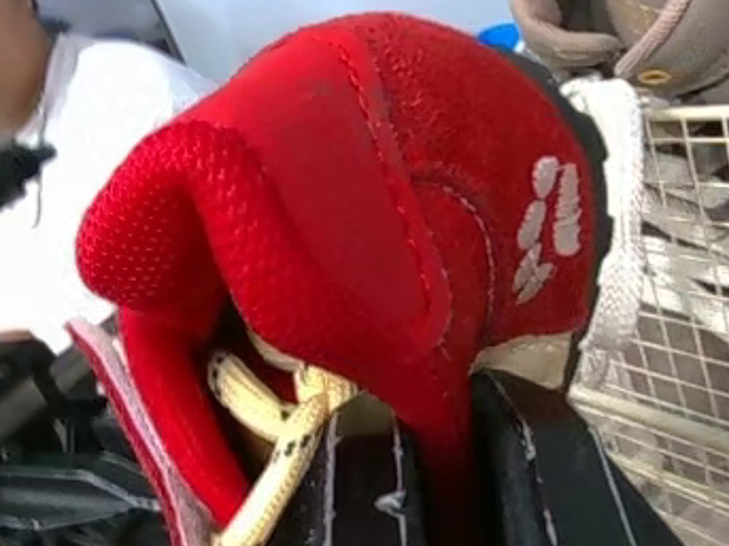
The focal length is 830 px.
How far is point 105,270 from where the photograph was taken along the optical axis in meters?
0.084

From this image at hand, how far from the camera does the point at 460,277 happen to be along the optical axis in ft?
0.273

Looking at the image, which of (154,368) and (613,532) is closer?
(613,532)

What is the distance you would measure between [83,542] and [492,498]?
0.113 meters

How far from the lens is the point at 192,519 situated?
9.5 cm

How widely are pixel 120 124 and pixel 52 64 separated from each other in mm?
113

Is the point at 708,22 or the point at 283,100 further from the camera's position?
the point at 708,22

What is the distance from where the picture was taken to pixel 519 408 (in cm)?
8.0

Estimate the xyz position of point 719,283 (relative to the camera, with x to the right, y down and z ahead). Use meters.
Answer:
(0.105, 0.003, 0.243)

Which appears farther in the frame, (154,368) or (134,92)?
(134,92)

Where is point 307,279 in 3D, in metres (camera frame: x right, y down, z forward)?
(-0.005, 0.001, 0.070)

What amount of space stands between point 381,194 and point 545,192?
2.9 cm

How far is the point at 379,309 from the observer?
7.3 cm

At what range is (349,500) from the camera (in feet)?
0.218

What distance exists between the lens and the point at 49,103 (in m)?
0.893

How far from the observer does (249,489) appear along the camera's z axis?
0.095 meters

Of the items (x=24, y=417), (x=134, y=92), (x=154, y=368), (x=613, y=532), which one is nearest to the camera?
(x=613, y=532)

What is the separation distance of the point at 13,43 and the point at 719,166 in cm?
81.4

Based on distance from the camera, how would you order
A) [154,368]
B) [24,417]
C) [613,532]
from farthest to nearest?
1. [24,417]
2. [154,368]
3. [613,532]

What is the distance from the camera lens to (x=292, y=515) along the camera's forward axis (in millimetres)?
67

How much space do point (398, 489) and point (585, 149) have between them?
57 mm

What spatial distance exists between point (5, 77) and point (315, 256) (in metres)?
0.897

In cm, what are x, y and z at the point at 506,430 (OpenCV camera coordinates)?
(1.3, 1.5, 7.6)
